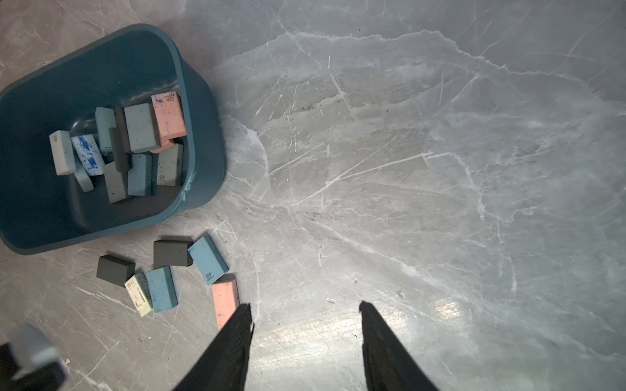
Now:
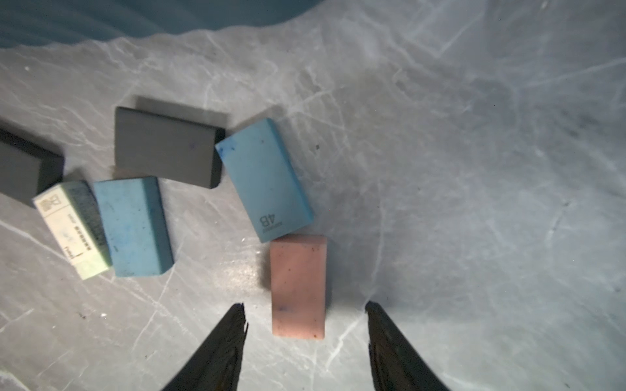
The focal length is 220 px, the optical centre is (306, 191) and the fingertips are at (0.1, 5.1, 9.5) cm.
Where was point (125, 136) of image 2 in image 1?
[157, 251]
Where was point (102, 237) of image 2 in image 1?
[149, 295]
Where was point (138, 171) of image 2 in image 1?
[161, 264]
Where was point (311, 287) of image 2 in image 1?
[228, 302]
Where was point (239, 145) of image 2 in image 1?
[195, 247]
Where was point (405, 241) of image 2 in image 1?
[266, 275]
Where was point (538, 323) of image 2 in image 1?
[330, 303]
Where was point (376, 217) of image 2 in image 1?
[253, 266]
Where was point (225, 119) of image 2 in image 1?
[191, 237]
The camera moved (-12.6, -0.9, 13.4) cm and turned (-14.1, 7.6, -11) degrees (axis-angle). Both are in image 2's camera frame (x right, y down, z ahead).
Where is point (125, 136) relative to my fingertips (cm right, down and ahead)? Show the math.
Same point in image 1: (157, 251)
Lens distortion: small, but non-square pixels can throw off triangulation
Depth by eye: about 9.3 cm
Right of the camera = (x - centre x) * depth / focal length = (125 - 306) * 9.3 / 220 = -7.7 cm
Down from the camera = (y - centre y) * depth / focal length = (136 - 191) * 9.3 / 220 = -2.3 cm
Offset = (right, down, depth) - fingertips = (-7.7, -2.3, 9.3) - (0.1, 5.1, 9.5) = (-7.8, -7.4, -0.2) cm
Between the fingers? no
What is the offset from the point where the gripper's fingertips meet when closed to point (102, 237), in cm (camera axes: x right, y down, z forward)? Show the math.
Same point in image 1: (149, 295)
Lens distortion: small, but non-square pixels can throw off triangulation
Depth by eye: about 10.7 cm
Right of the camera: about -10.0 cm
Down from the camera: about 2.1 cm
Offset = (right, down, depth) - fingertips = (-10.0, 2.1, 10.7) - (0.1, 5.1, 9.5) = (-10.1, -3.0, 1.2) cm
Between the fingers? no
